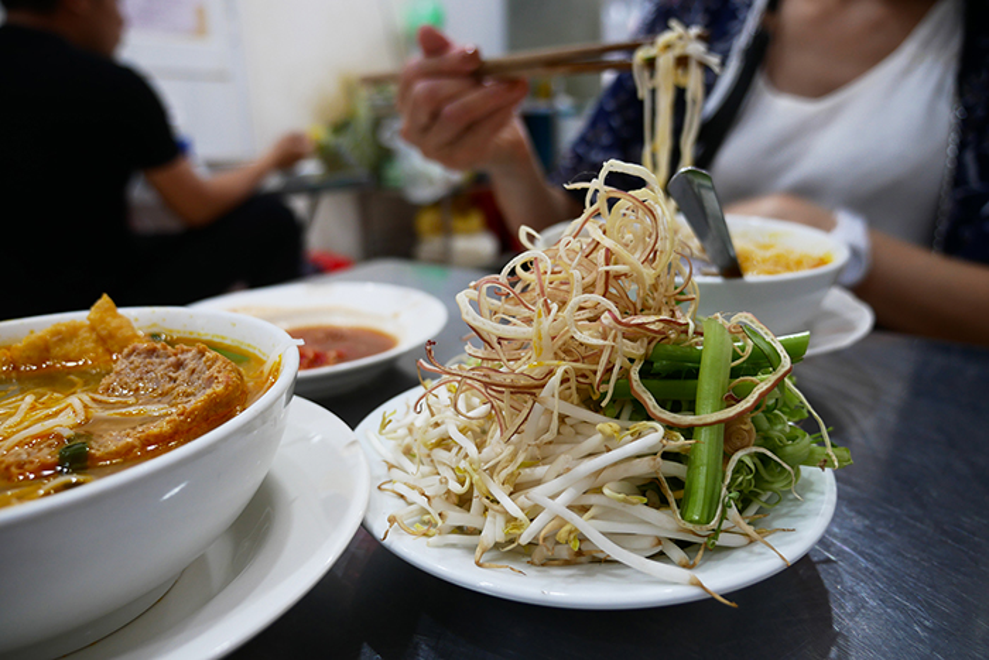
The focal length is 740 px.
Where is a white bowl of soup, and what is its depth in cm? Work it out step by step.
Pixel: (774, 273)
Endpoints: (698, 294), (848, 253)
Span in pixels = √((848 − 698)² + (294 − 253)²) = 156 px
Physical span ≈ 9.7 cm
Distance = focal length × physical span / span in pixels = 740 × 9.7 / 156 = 46.0 cm
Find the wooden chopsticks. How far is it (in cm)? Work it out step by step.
Pixel: (547, 61)
Endpoints: (360, 78), (652, 41)
Span in pixels = √((652 − 360)² + (78 − 41)²) = 294 px
Physical span ≈ 21.6 cm
Distance = focal length × physical span / span in pixels = 740 × 21.6 / 294 = 54.4 cm
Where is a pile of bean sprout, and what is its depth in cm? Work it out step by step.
Pixel: (555, 399)
Endpoints: (488, 564), (666, 199)
Span in pixels = √((666 − 488)² + (564 − 199)²) = 406 px
Physical span ≈ 17.4 cm
Distance = focal length × physical span / span in pixels = 740 × 17.4 / 406 = 31.7 cm
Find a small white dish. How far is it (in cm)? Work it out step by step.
Pixel: (601, 574)
Endpoints: (368, 527), (800, 557)
Span in pixels = √((800 − 368)² + (557 − 527)²) = 433 px
Physical span ≈ 16.2 cm
Distance = focal length × physical span / span in pixels = 740 × 16.2 / 433 = 27.7 cm
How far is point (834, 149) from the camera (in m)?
0.808
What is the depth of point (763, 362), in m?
0.328
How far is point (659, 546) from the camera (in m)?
0.293
